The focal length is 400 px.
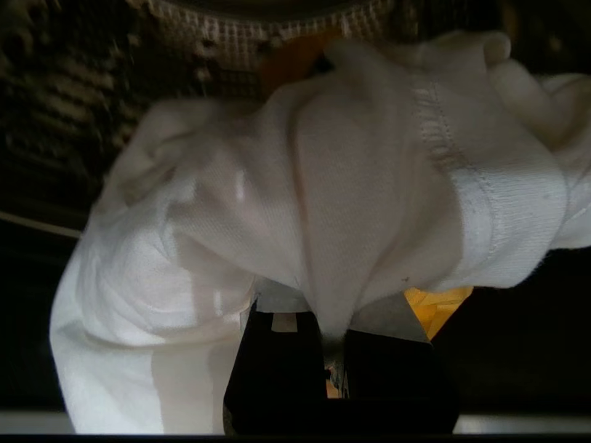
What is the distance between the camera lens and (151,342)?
0.113m

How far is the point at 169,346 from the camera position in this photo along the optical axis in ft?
0.373

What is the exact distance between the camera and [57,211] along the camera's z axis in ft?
0.730

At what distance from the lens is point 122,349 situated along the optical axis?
117 millimetres

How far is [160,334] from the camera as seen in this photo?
0.110 m

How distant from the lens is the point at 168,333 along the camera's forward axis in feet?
0.361

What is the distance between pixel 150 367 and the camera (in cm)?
11.7
